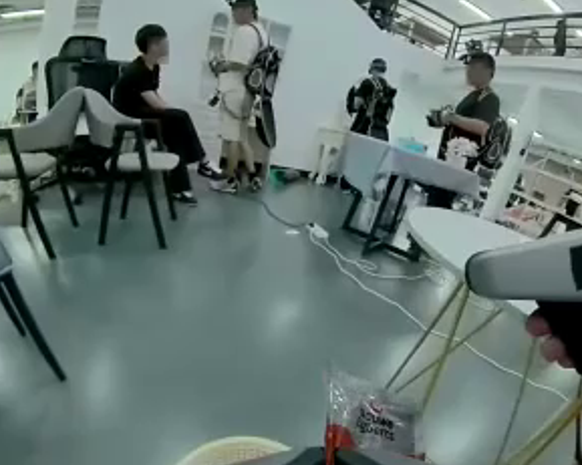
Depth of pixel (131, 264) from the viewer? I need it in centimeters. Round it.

155 cm

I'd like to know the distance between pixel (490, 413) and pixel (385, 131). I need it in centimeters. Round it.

384 cm

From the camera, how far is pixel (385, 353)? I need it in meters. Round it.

1.22 m

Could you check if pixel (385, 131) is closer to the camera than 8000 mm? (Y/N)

Y

